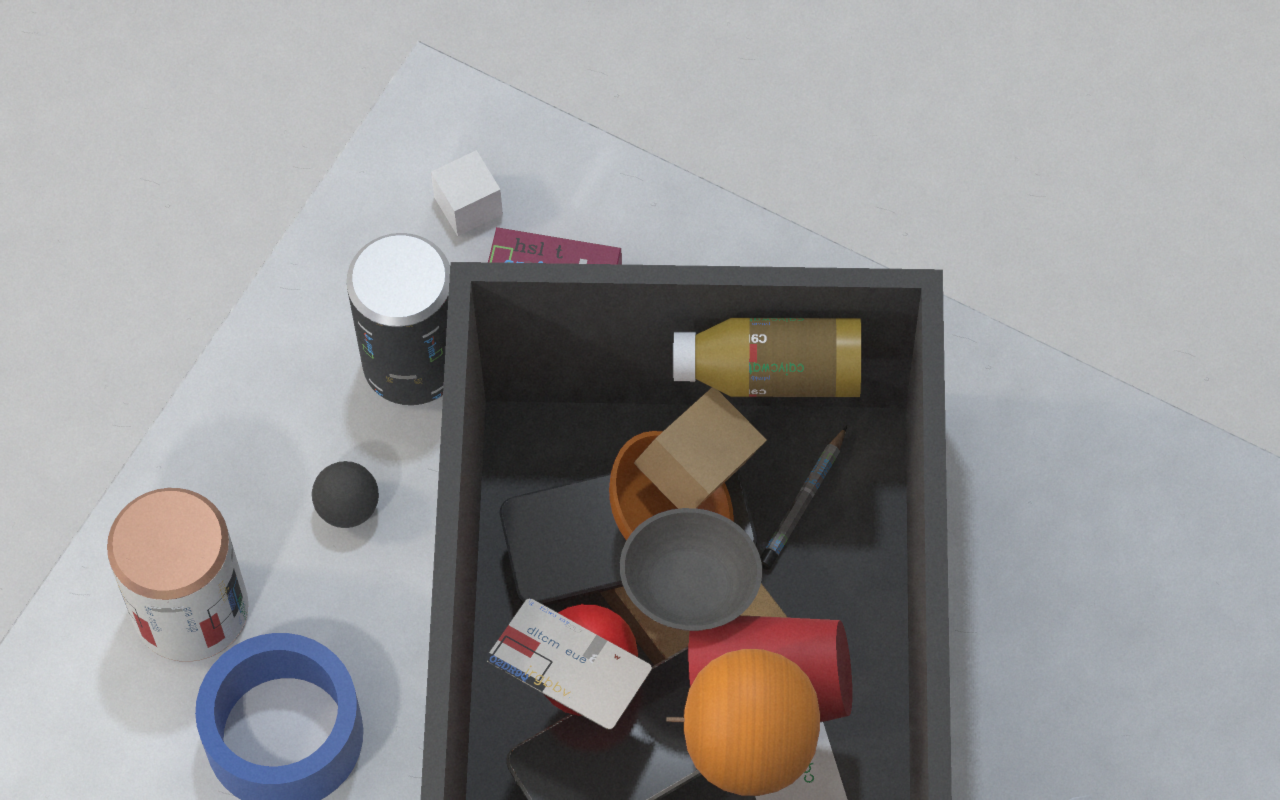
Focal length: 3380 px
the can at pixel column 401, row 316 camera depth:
7 ft
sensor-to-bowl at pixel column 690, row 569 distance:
7 ft
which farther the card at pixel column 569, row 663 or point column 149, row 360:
Point column 149, row 360
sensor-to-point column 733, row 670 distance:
6 ft
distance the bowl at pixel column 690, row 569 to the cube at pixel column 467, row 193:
1 ft
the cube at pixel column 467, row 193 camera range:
7 ft
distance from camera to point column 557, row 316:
7 ft
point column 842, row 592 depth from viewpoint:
7 ft
